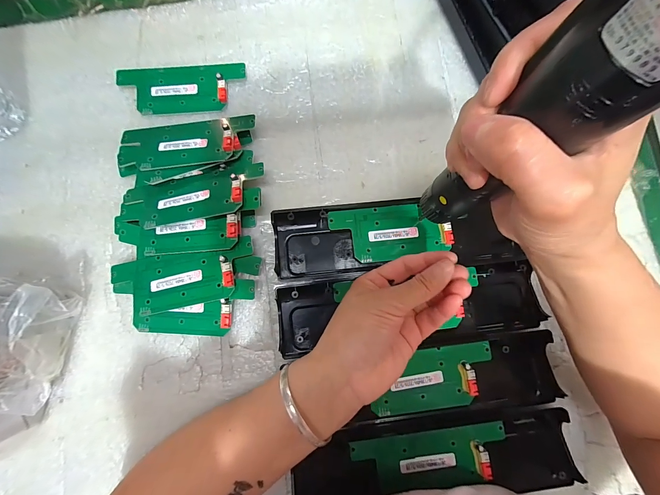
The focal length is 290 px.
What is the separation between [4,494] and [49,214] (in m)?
0.25

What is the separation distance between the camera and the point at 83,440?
261 mm

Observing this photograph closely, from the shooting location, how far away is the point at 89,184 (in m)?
0.29

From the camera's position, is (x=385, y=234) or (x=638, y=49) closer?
(x=638, y=49)

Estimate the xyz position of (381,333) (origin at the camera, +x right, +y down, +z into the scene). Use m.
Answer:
(0.034, 0.057, 0.189)

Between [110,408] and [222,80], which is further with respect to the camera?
[222,80]

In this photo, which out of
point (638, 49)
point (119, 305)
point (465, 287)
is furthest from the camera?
point (119, 305)

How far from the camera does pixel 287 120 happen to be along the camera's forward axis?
310 mm

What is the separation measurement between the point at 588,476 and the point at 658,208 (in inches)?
11.17

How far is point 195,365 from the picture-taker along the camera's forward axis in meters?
0.27

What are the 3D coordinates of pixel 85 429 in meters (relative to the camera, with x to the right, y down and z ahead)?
(-0.224, 0.167, 0.262)

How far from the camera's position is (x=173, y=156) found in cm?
27.8

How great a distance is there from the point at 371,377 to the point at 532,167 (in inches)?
5.88

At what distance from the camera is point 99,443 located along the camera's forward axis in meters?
0.26

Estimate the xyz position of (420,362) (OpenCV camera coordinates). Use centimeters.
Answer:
(8.5, 10.8, 26.6)

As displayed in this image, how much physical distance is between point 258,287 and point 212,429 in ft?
0.39

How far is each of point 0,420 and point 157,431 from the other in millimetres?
113

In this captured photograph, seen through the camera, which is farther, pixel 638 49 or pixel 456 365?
pixel 456 365

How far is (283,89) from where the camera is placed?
12.43 inches

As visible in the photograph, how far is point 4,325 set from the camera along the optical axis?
22.1cm

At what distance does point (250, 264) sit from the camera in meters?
0.28

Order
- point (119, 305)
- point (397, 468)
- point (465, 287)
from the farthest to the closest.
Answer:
point (119, 305)
point (397, 468)
point (465, 287)

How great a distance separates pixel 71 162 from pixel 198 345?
0.758 ft
